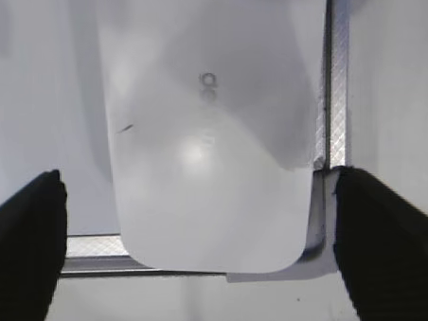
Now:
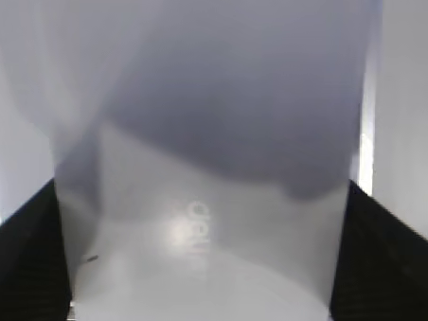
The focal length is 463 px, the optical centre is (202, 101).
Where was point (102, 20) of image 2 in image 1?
out of view
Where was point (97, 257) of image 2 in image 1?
moved
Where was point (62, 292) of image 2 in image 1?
on the gripper
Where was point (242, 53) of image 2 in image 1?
out of view
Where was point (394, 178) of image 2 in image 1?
[373, 106]
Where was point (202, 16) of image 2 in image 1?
out of view
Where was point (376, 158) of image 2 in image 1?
[351, 82]
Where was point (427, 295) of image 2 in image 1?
on the gripper
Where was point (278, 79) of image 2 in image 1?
out of view
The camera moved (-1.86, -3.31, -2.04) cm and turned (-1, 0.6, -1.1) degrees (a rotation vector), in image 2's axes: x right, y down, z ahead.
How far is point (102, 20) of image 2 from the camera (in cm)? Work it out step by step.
Same point in image 1: out of view, so can't triangulate
Estimated depth ≈ 8.6 cm
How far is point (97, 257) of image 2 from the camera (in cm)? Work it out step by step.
Same point in image 1: it moved, so can't triangulate
Estimated depth ≈ 10.2 cm
